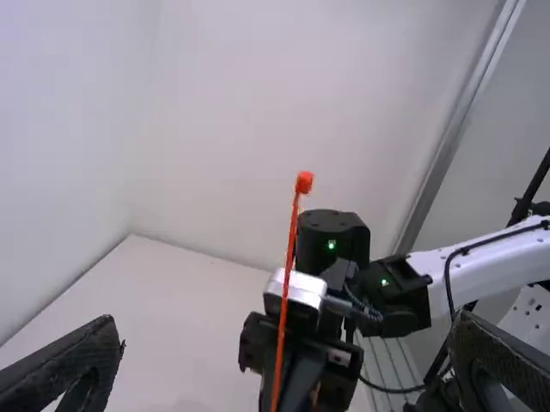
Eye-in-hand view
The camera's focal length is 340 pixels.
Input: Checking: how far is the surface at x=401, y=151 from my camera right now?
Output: 0.900 metres.
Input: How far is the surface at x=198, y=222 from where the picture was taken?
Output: 0.989 metres.
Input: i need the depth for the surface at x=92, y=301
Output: 0.698 metres.
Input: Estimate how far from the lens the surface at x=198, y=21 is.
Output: 0.813 metres.
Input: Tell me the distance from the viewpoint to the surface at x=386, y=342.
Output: 0.796 metres.
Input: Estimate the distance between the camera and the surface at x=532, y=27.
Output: 0.756 metres.
